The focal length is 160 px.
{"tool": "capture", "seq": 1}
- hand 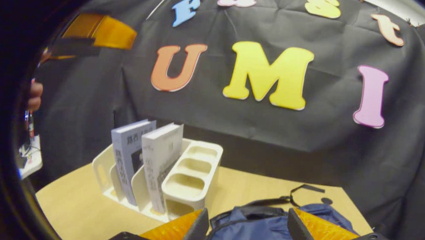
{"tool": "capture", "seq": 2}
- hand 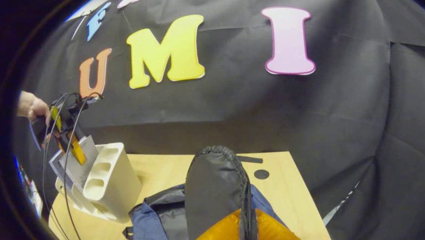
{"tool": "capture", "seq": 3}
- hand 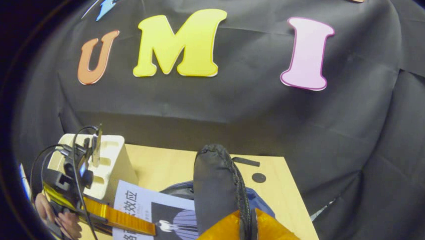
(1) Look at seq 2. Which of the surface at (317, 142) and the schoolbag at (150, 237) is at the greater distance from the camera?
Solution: The surface at (317, 142) is the farther one.
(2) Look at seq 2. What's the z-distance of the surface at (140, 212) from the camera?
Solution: I'd estimate 15.0 inches.
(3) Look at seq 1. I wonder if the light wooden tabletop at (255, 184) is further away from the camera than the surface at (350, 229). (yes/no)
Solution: yes
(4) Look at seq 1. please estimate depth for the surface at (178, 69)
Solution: Estimated at 32.9 inches.
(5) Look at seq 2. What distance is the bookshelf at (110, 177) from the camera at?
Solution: I'd estimate 15.1 inches.
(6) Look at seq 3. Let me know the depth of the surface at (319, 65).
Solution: That's 18.0 inches.
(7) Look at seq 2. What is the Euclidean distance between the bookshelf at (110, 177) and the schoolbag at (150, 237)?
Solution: Straight line: 8.7 inches.
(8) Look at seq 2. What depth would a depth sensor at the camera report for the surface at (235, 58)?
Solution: Close to 21.1 inches.
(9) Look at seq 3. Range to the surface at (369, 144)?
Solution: Close to 19.3 inches.
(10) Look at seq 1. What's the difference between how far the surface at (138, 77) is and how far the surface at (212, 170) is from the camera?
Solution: About 21.1 inches further away.
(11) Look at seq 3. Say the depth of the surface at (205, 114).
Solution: The depth is 24.9 inches.
